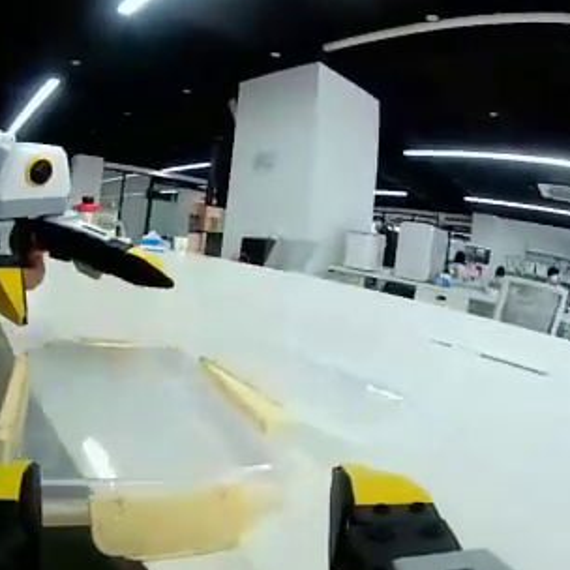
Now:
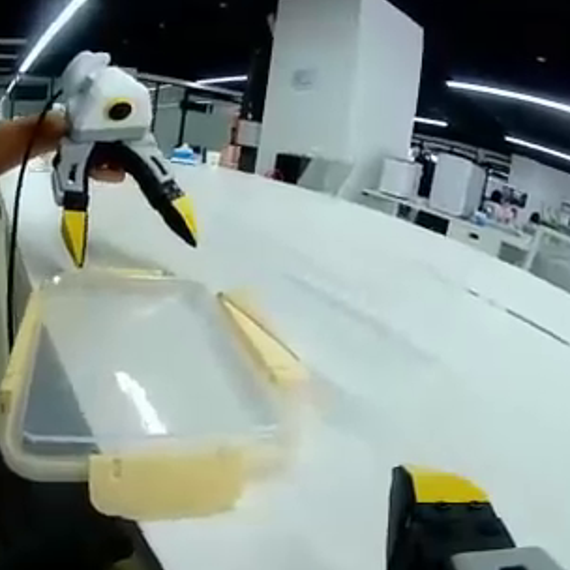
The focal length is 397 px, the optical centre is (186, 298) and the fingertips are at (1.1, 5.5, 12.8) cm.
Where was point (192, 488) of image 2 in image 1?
[194, 524]
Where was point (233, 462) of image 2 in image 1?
[232, 498]
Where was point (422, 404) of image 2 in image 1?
[409, 440]
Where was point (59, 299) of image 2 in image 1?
[44, 363]
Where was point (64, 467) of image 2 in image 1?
[65, 510]
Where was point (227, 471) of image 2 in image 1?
[227, 507]
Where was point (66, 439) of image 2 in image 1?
[65, 482]
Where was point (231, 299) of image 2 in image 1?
[213, 361]
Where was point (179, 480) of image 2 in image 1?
[180, 516]
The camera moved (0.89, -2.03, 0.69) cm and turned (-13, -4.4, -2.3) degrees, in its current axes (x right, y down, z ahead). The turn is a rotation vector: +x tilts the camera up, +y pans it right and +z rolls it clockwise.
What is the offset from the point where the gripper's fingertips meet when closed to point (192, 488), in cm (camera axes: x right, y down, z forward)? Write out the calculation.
Same point in image 1: (194, 524)
Lens distortion: too large to triangulate
Estimated depth ≈ 13.9 cm
Right of the camera ≈ 0.2 cm
Down from the camera ≈ 7.2 cm
From the fingertips = (right, down, depth) − fingertips = (0.2, 7.2, 13.9) − (1.1, 5.5, 12.8) = (-0.9, 1.7, 1.1) cm
If I closed now, would that point be between the fingertips? maybe
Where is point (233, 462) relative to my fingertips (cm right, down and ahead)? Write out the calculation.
Same point in image 1: (232, 498)
Lens distortion: too large to triangulate
Estimated depth ≈ 15.0 cm
Right of the camera ≈ 1.9 cm
Down from the camera ≈ 6.6 cm
From the fingertips = (right, down, depth) − fingertips = (1.9, 6.6, 15.0) − (1.1, 5.5, 12.8) = (0.8, 1.1, 2.2) cm
If I closed now, would that point be between the fingertips? no
